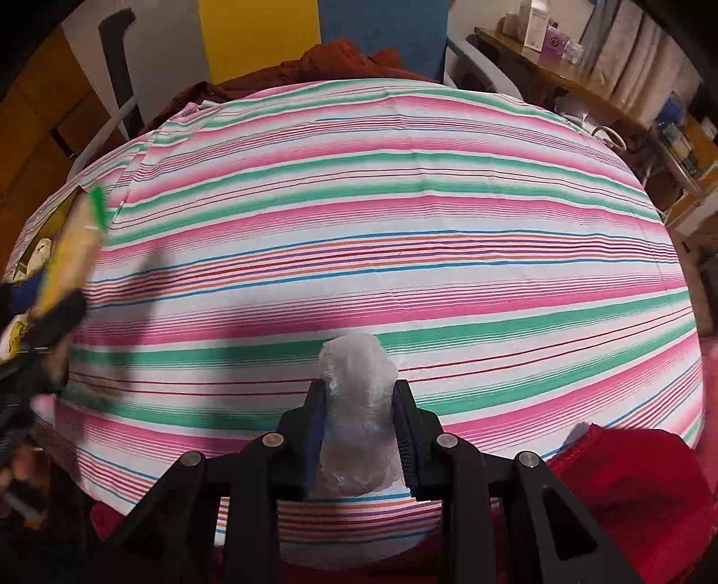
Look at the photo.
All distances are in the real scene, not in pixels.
Query: What's the straight distance from the spot at pixel <414, 417> over to the spot at pixel <501, 222>?
Result: approximately 7.9 in
Query: What's the depth to the spot at pixel <428, 211>?
Result: approximately 8.6 in
Query: Let me know whether the spot at pixel <203, 150> is farther from the camera than 20 in.
Result: no
